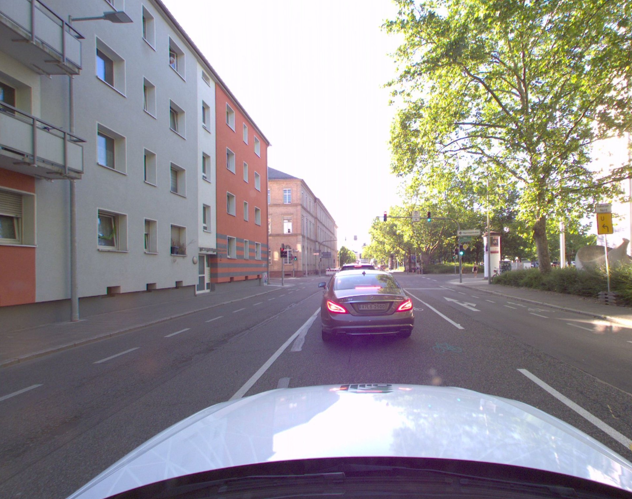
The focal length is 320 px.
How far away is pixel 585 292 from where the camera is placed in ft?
37.7

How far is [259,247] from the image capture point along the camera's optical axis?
88.2 feet

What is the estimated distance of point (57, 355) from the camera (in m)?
6.74

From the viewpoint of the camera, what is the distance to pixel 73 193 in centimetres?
1028

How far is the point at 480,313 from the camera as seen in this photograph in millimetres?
9296

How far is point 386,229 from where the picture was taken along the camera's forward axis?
7098 centimetres

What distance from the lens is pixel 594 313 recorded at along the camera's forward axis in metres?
8.35

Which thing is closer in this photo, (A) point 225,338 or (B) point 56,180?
(A) point 225,338

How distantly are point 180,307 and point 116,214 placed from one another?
3.92m

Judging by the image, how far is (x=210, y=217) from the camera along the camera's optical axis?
61.9 ft

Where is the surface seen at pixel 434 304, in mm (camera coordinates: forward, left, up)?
(11613, -4554, -2066)

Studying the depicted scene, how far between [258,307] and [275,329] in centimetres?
491

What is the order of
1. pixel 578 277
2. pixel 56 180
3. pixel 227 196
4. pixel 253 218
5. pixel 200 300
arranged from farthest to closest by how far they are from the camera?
pixel 253 218 → pixel 227 196 → pixel 200 300 → pixel 578 277 → pixel 56 180

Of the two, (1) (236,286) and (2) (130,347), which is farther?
(1) (236,286)

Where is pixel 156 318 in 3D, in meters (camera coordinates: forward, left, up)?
(10.67, 4.85, -2.14)

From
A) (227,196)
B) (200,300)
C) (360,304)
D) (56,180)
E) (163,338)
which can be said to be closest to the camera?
(360,304)

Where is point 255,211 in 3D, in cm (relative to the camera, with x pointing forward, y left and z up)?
(2693, 467, 304)

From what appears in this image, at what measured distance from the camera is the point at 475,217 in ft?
140

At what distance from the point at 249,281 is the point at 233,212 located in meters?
5.39

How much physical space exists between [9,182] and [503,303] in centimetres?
1548

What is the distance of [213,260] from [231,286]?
2892mm

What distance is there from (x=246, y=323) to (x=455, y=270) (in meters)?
40.9
